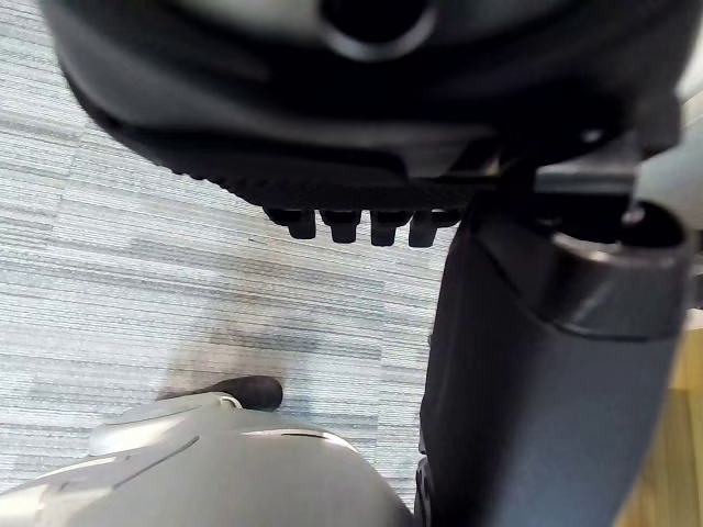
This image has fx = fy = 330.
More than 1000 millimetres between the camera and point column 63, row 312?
No.

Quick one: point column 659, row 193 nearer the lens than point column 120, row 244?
No.

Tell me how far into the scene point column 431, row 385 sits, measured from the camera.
61 millimetres from the camera.

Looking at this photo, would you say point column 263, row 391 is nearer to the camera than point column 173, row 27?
No.

